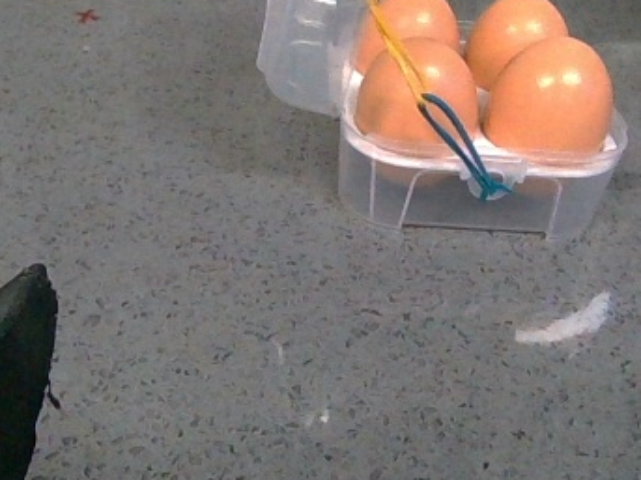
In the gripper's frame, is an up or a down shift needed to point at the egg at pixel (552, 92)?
down

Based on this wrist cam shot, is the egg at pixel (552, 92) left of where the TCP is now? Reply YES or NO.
NO

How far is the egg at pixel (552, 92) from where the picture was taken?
24.3 centimetres

